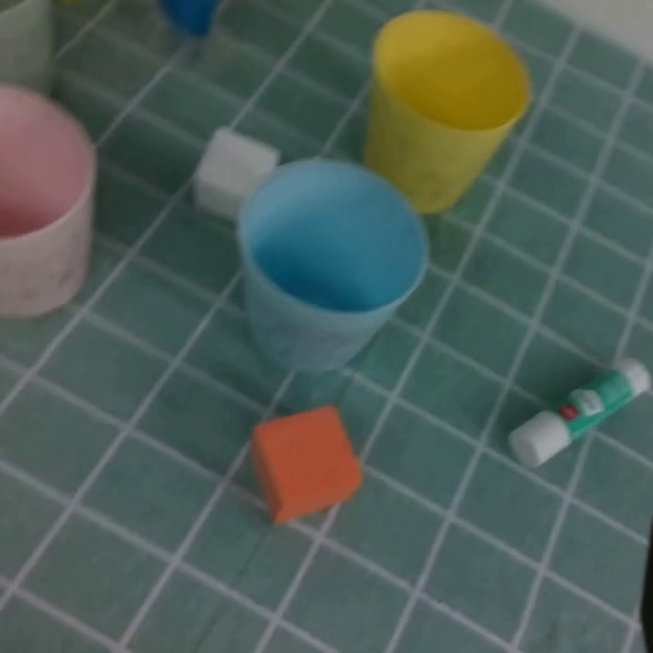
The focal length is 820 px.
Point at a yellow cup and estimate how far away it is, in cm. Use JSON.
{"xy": [453, 90], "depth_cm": 45.9}
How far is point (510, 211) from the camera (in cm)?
50.8
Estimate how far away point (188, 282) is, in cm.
43.0
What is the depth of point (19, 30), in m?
0.399
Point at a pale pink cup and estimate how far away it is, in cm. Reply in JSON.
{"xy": [22, 158], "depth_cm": 36.0}
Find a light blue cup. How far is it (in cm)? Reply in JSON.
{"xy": [334, 247], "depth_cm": 41.0}
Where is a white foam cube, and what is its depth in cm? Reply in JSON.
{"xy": [237, 161], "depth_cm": 42.7}
